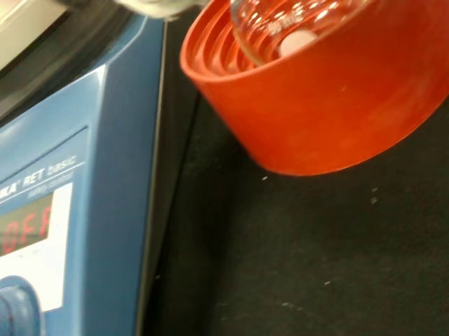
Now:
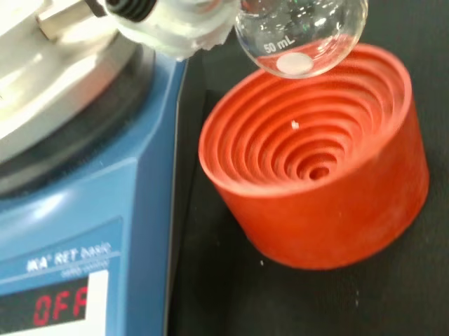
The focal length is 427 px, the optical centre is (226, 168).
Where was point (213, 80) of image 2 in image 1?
hidden
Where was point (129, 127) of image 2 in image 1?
[110, 47]
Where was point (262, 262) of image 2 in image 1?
[265, 178]
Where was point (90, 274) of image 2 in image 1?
[55, 190]
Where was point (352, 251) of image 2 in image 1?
[367, 142]
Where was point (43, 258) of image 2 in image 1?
[14, 183]
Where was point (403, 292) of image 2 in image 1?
[433, 180]
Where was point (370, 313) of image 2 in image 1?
[391, 209]
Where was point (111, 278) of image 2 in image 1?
[75, 188]
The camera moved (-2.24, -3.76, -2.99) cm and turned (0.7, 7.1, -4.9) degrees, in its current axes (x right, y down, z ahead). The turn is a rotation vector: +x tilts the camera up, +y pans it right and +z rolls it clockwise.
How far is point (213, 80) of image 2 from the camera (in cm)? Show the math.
Match in image 1: hidden, so can't triangulate
Depth ≈ 34.0 cm
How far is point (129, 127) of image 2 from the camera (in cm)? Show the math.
Match in image 1: (110, 47)
Lens distortion: small
Without the rotation = (110, 47) rotated by (-0.7, -7.1, 4.9) degrees = (63, 36)
Parallax in y = 36 − 127 = -91 px
Pixels from centre = 36 − 168 = -132 px
Depth = (focal length × move down − pixels from centre × move ahead) / parallax = (427 × (-3.76) − (-132) × (-2.99)) / (-91) = (-1605.52 − 394.68) / (-91) = -2000.2 / (-91) = 22.0 cm
